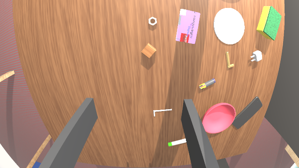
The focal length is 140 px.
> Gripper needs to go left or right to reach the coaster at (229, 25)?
Right
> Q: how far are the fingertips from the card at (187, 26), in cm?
29.6 centimeters
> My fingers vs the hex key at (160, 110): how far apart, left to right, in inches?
Right by 1.4 inches
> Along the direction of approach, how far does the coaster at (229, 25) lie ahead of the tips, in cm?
26.9 centimeters
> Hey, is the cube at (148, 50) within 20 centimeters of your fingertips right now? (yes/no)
No
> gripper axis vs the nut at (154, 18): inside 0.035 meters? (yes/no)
No
